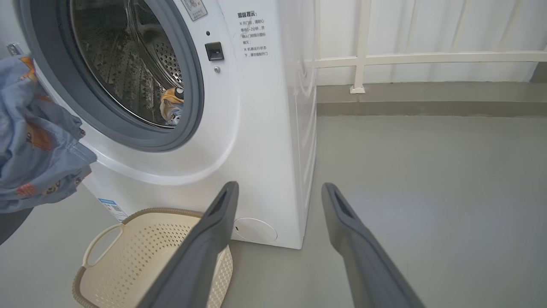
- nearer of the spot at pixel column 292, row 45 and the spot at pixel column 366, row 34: The spot at pixel column 292, row 45.
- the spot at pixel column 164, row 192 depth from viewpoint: 474 mm.
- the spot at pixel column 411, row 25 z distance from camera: 804 mm.
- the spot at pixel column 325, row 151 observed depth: 796 mm.
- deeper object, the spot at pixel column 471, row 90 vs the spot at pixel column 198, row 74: The spot at pixel column 471, row 90.
